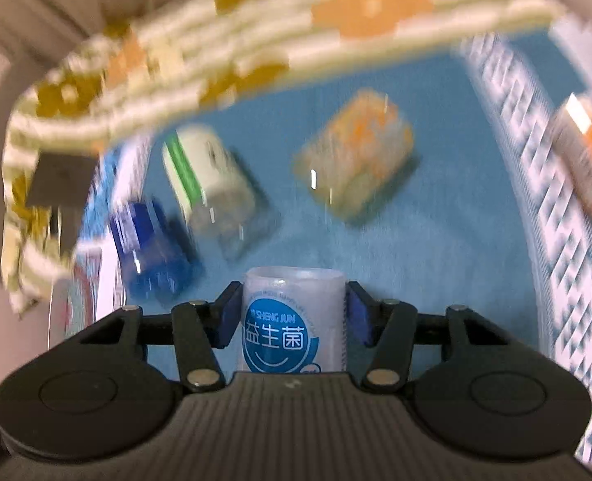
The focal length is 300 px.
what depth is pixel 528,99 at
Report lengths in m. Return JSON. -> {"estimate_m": 0.202}
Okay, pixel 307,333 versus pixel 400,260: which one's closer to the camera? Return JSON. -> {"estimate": "pixel 307,333"}
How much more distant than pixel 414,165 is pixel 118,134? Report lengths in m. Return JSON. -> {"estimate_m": 0.529}
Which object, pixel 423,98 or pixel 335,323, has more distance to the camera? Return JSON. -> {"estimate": "pixel 423,98"}
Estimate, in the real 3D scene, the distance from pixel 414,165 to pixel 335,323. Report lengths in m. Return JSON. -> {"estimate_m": 0.167}
